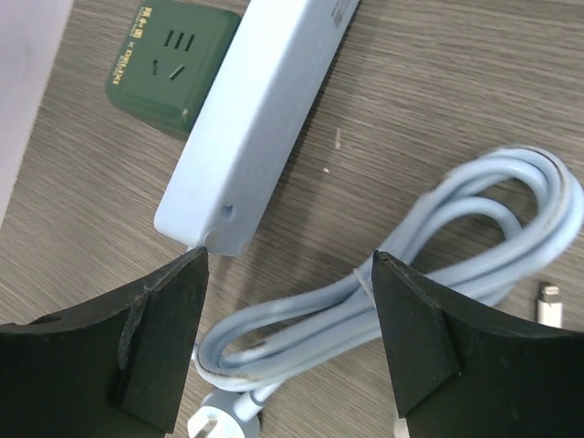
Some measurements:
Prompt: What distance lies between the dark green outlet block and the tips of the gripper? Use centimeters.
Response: Roughly 9.5 centimeters.

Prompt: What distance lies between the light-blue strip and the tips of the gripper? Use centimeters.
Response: Roughly 6.3 centimeters.

